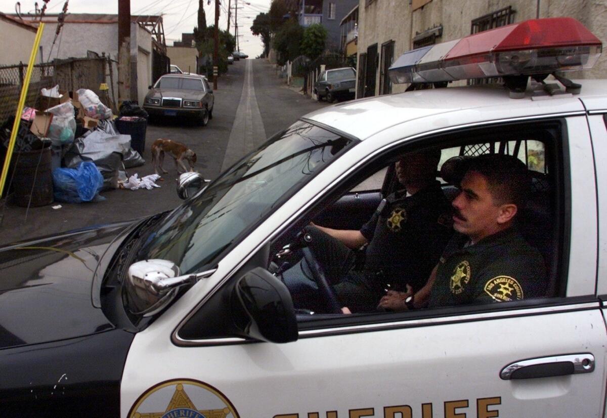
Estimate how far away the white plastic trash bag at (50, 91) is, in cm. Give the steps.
Edges: (41, 95), (58, 90)
True span ≈ 28.8 cm
Span in pixels = √((58 - 41)² + (95 - 90)²) = 18 px
Focal length ≈ 600 px
Depth = focal length · true span / span in pixels = 600 · 28.8 / 18 = 960.0 cm
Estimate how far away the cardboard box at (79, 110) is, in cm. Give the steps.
Edges: (76, 100), (81, 119)
True span ≈ 33.1 cm
Span in pixels = √((81 - 76)² + (119 - 100)²) = 20 px
Depth = focal length · true span / span in pixels = 600 · 33.1 / 20 = 993.0 cm
